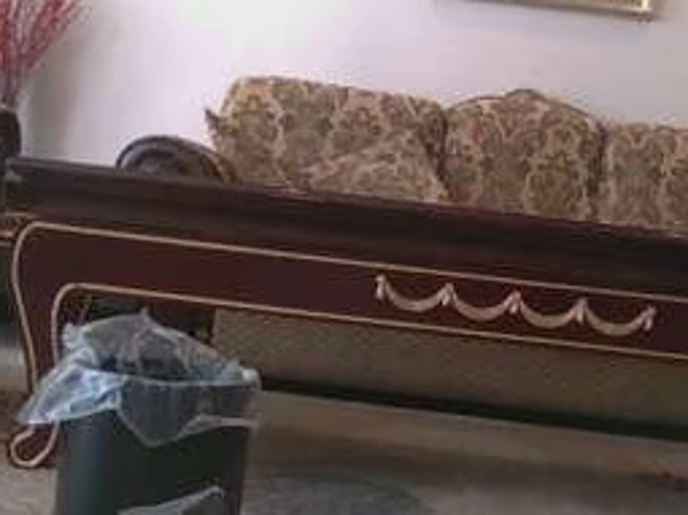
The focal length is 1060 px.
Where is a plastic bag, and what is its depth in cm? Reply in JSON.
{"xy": [182, 395], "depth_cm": 116.2}
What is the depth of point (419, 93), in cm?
384.1
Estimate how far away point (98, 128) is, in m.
3.883
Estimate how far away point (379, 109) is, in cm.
354.1
